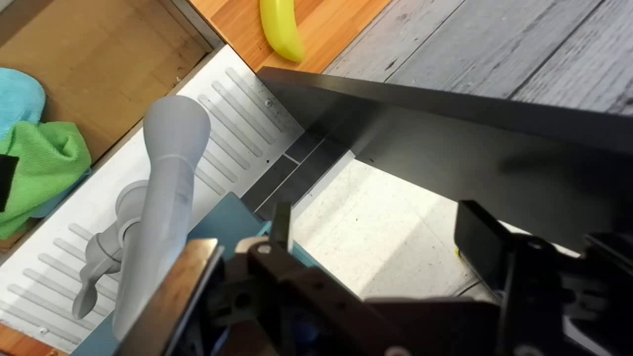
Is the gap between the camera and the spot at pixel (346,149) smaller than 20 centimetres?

no

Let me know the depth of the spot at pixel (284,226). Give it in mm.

Depth: 134 millimetres.

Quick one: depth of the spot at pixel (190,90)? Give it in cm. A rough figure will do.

The depth is 33 centimetres.

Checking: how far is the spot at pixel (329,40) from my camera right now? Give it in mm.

Depth: 365 millimetres.

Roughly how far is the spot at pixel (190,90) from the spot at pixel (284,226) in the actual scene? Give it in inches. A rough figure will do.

It comes to 10 inches.

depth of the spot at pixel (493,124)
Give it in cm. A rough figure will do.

Looks like 12 centimetres.

